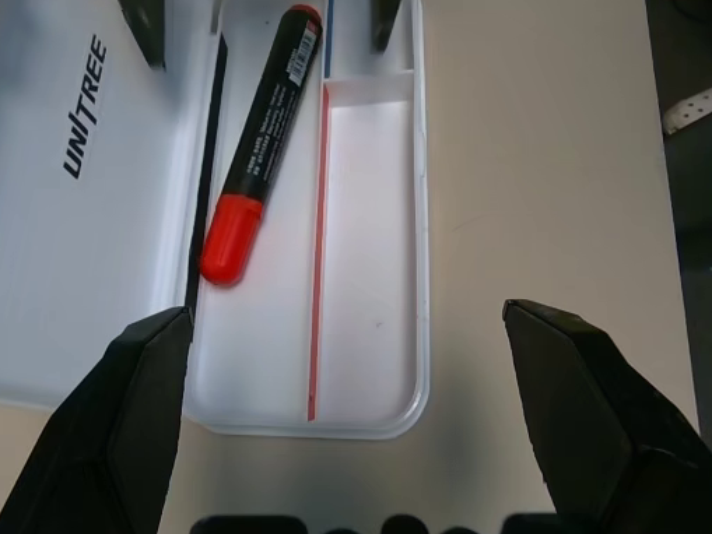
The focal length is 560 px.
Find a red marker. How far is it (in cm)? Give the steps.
Pixel: (248, 182)
Opposite edges: (240, 138), (283, 152)
Size in pixels = √((283 − 240)² + (152 − 138)²) = 45 px
Real size ≈ 1.7 cm
Depth = focal length × real size ÷ size in pixels = 560 × 1.7 ÷ 45 = 21.2 cm
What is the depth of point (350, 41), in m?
0.24
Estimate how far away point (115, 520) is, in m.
0.09
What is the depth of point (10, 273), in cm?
14.8
